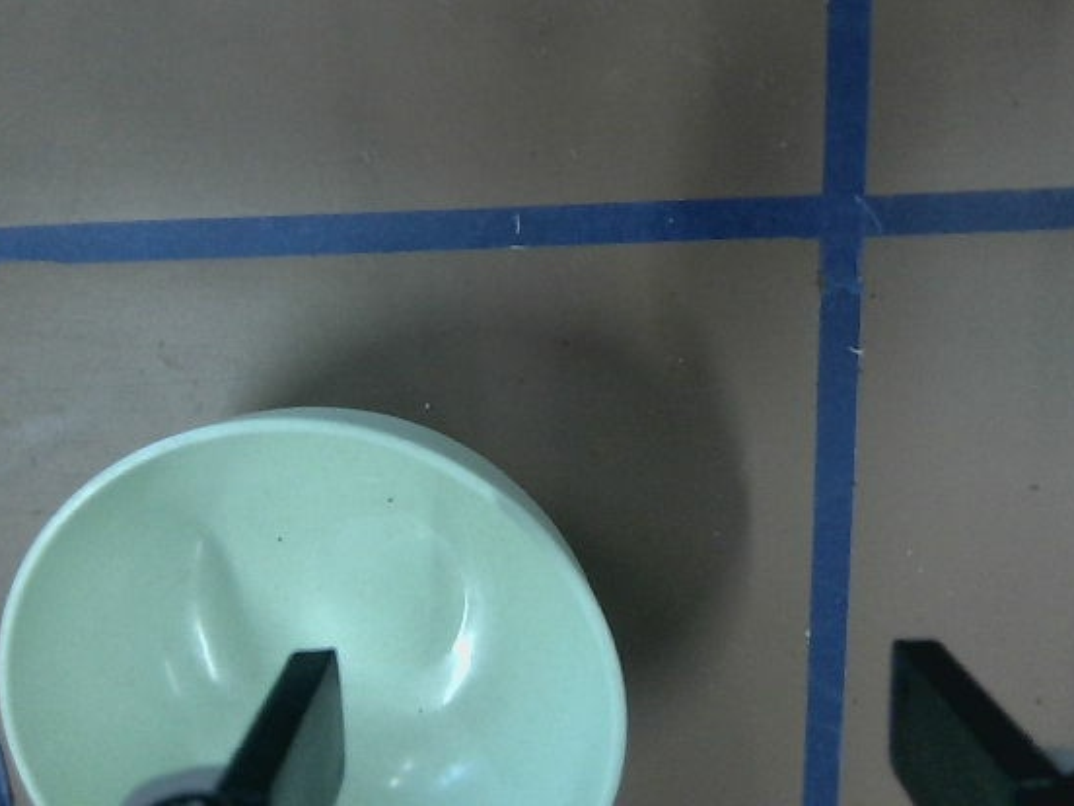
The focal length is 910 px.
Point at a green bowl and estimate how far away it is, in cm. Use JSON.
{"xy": [308, 592], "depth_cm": 24.3}
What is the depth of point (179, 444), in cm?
18.4
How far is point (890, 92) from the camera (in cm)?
20.9
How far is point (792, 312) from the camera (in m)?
0.222
